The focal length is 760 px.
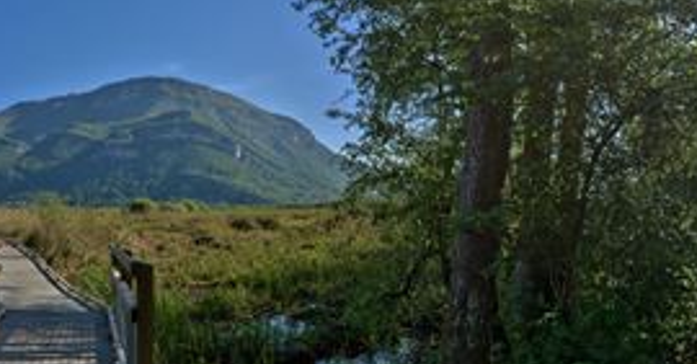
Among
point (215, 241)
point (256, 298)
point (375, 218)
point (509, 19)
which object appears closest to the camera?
point (509, 19)

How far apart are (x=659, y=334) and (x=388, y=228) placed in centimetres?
228

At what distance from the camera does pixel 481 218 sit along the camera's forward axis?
550 centimetres

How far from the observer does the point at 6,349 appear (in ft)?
24.2

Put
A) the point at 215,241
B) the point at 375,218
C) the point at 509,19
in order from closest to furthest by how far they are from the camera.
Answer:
the point at 509,19, the point at 375,218, the point at 215,241

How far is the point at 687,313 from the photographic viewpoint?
18.2 feet

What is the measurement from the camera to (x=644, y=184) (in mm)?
5428

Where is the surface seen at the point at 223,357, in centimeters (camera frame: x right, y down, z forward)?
(-169, 235, 990)

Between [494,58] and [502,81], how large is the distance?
0.78 feet

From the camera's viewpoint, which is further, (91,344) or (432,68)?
(91,344)

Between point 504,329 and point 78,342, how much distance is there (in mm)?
4626

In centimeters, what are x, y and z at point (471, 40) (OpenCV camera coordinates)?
(75, -92, 529)

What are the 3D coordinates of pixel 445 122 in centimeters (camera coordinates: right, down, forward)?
(71, -46, 633)

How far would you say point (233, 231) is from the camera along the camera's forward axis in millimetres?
25987

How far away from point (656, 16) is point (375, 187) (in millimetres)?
2508

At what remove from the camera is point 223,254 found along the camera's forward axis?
20.5 meters

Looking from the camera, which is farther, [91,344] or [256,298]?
[256,298]

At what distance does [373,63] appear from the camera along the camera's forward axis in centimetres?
597

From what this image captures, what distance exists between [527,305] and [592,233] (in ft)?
2.44

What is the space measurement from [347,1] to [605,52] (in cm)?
195

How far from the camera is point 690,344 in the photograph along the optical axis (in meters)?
5.70

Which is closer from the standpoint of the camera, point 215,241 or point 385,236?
point 385,236

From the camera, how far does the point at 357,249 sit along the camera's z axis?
8343 millimetres
